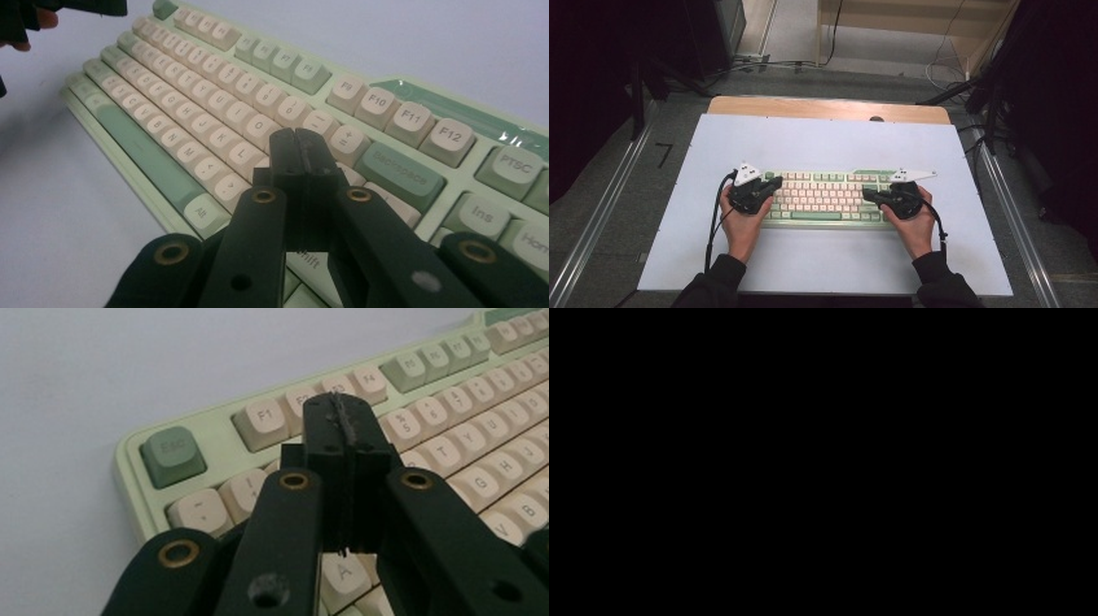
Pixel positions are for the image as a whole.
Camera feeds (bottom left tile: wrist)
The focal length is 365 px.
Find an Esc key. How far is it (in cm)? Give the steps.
Position in the image: (173, 454)
Edge pixels: (161, 430), (181, 480)
Apparent size = sqrt((181 - 161)^2 + (480 - 430)^2) = 54 px
Physical size: about 1.9 cm
Distance from the camera = focal length * physical size / apparent size = 365 * 1.9 / 54 = 12.8 cm
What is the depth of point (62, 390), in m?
0.185
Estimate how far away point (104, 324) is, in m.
0.222
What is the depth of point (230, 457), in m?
0.142
